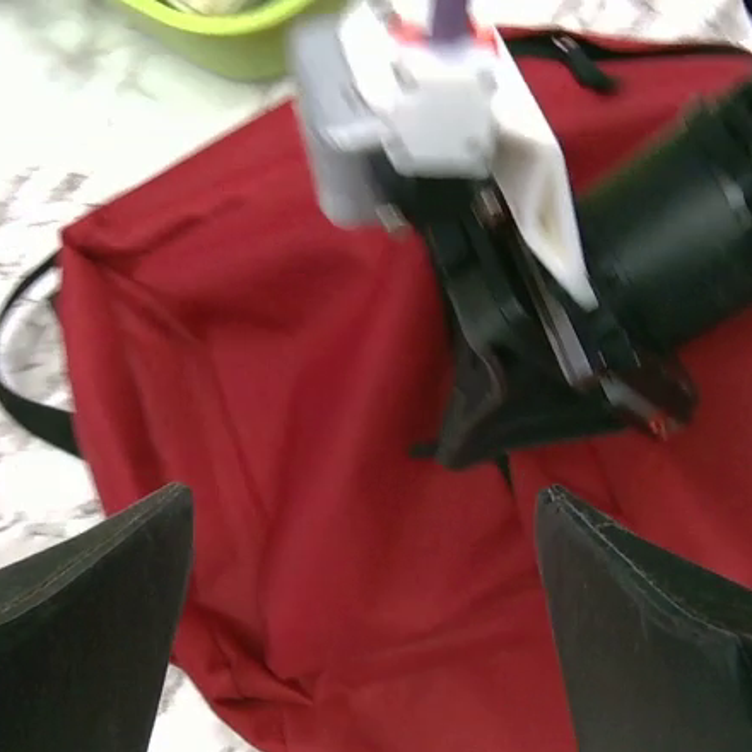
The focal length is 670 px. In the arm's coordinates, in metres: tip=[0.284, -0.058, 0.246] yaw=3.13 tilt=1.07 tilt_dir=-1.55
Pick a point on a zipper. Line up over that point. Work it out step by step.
Zipper: at (583, 55)
Going straight down, the gripper lands at: (397, 525)
Offset right in the image ≈ 0.086 m
Offset up in the image ≈ 0.206 m
Image right, in the arm's axes = (cos(yaw), sin(yaw)) = (cos(3.13), sin(3.13)) = (-1.000, 0.012)
Image up, in the arm's axes = (-sin(yaw), cos(yaw)) = (-0.012, -1.000)
Move = offset right × image right + offset up × image up = 0.086 × (-1.000, 0.012) + 0.206 × (-0.012, -1.000) = (-0.088, -0.205) m
Target = tip + move = (0.284, -0.058) + (-0.088, -0.205) = (0.196, -0.263) m
Length of the move = √((-0.088)² + (-0.205)²) = 0.223 m
Lined up before the move (within 0.02 m)? 0.223 ≥ 0.02, so no
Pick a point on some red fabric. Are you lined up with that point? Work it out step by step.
Red fabric: at (257, 349)
Going straight down, the gripper lands at: (397, 525)
Offset right in the image ≈ -0.072 m
Offset up in the image ≈ 0.088 m
Image right, in the arm's axes = (cos(yaw), sin(yaw)) = (cos(3.13), sin(3.13)) = (-1.000, 0.012)
Image up, in the arm's axes = (-sin(yaw), cos(yaw)) = (-0.012, -1.000)
Move = offset right × image right + offset up × image up = -0.072 × (-1.000, 0.012) + 0.088 × (-0.012, -1.000) = (0.071, -0.089) m
Target = tip + move = (0.284, -0.058) + (0.071, -0.089) = (0.355, -0.147) m
Length of the move = √(0.071² + (-0.089)²) = 0.114 m
Lined up (within 0.02 m)? 0.114 ≥ 0.02, so no
